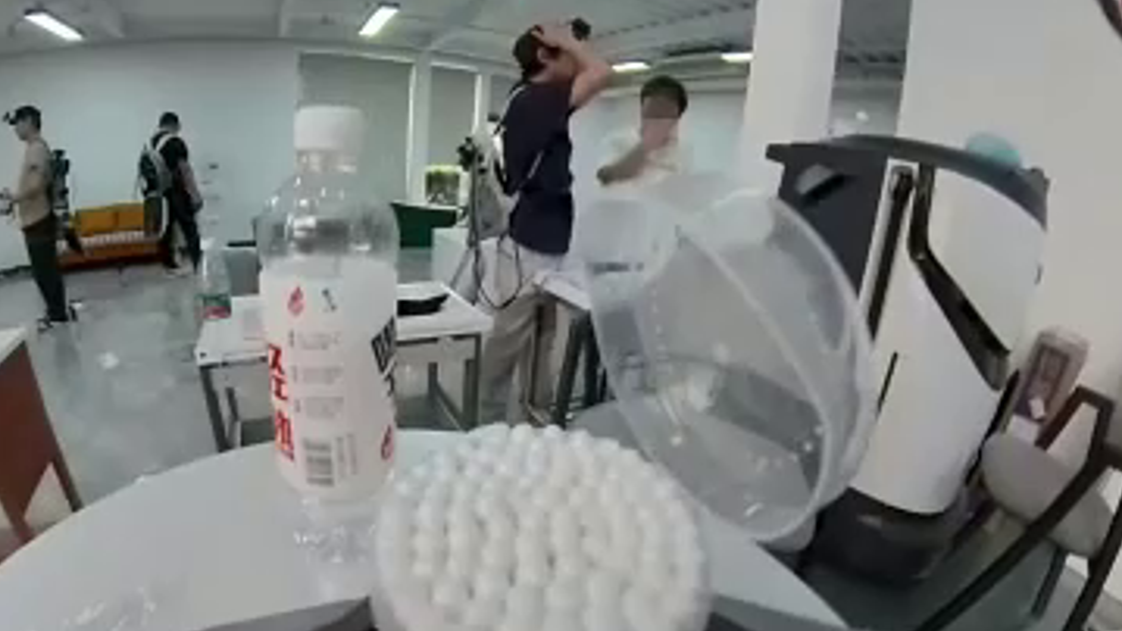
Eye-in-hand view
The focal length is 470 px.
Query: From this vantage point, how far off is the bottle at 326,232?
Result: 183 mm.
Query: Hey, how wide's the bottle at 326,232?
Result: 56 mm.
